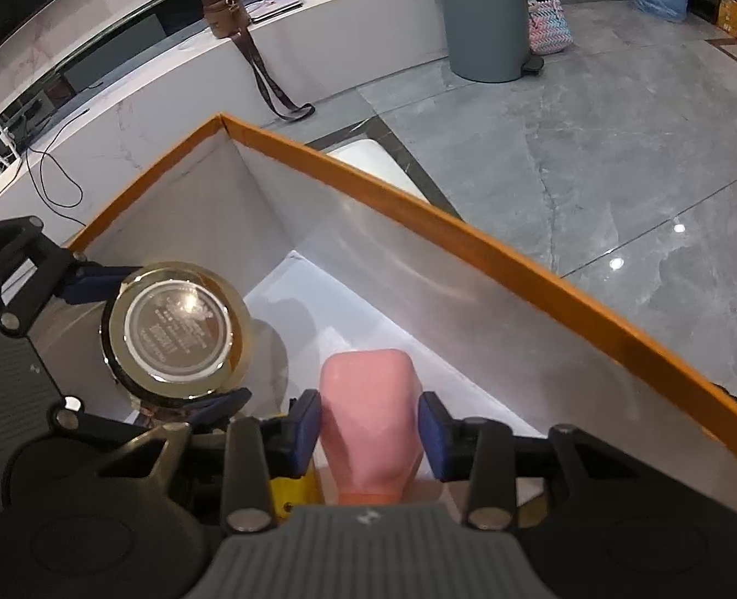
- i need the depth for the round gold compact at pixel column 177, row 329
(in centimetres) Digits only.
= 17.0
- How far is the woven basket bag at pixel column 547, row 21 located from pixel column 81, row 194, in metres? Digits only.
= 1.549
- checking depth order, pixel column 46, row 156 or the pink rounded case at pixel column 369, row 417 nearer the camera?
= pink rounded case at pixel column 369, row 417
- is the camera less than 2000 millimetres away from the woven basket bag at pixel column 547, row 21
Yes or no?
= Yes
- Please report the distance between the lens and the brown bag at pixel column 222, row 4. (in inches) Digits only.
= 32.6
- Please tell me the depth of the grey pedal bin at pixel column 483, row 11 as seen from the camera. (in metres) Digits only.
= 0.845
